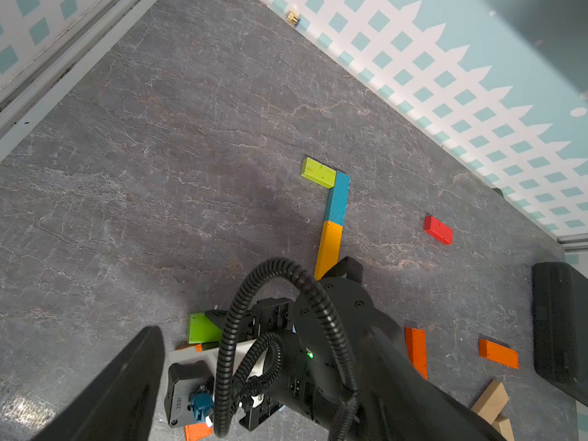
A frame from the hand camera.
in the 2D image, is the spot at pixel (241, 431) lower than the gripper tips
Yes.

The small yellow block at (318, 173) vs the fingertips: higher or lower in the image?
In the image, the small yellow block at (318, 173) appears higher than the fingertips.

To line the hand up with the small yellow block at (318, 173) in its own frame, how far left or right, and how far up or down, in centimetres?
The gripper should go 10.1 centimetres to the right and 10.8 centimetres down.

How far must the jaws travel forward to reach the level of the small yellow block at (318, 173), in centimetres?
Looks like 37.0 centimetres.

